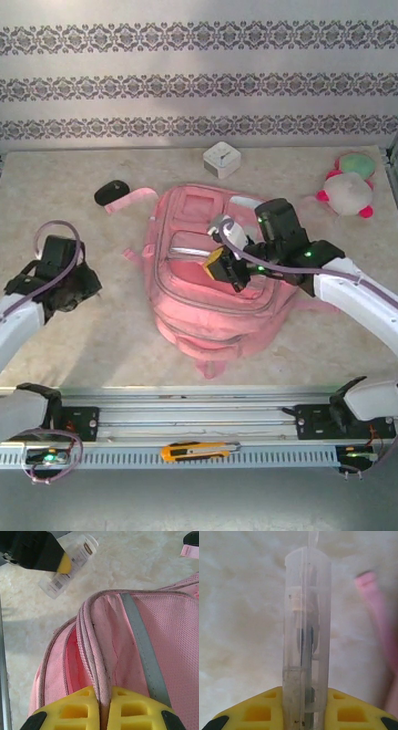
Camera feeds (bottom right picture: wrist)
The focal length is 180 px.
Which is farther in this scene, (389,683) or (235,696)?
(389,683)

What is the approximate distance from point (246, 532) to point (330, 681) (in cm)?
17.6

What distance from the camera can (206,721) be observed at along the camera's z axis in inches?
6.32

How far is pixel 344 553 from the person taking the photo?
0.208 metres

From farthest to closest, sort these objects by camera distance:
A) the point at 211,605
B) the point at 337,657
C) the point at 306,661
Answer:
the point at 337,657
the point at 211,605
the point at 306,661

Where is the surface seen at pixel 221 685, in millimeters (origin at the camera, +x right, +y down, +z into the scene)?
(-70, 51, 165)

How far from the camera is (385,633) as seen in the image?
0.734 ft

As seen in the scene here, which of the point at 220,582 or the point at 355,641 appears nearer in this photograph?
the point at 220,582

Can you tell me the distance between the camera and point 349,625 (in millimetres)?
208

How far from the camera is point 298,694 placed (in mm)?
68

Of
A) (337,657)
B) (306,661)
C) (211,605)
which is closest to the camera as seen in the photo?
(306,661)

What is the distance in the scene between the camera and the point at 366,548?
21.8 centimetres

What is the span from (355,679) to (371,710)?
15.0 cm

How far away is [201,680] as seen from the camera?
0.525 feet

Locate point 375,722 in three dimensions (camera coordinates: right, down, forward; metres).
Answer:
(0.026, 0.031, 0.059)

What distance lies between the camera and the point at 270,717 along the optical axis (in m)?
0.069

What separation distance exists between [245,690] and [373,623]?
0.165 meters

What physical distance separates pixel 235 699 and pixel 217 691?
0.062 feet

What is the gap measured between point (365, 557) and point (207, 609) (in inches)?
7.37

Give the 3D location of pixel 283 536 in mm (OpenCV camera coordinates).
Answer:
(-15, -98, 186)

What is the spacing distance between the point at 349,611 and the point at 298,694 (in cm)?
15.9

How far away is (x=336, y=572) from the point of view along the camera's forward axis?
20.4 centimetres
